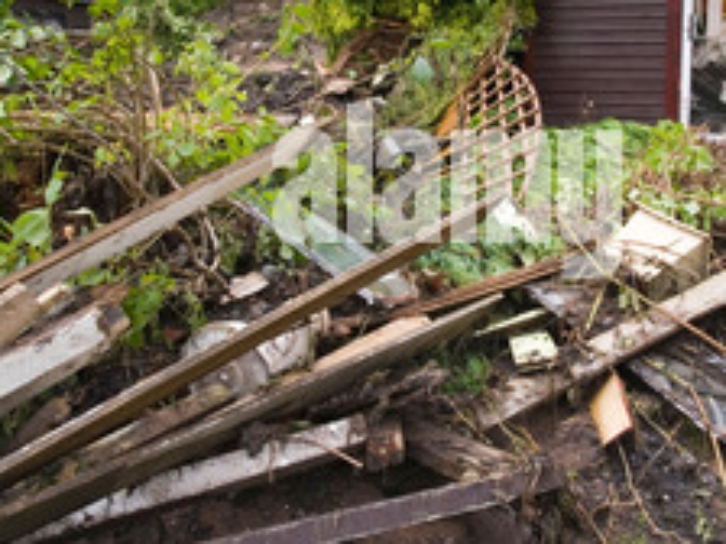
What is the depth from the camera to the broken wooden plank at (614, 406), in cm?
350.4
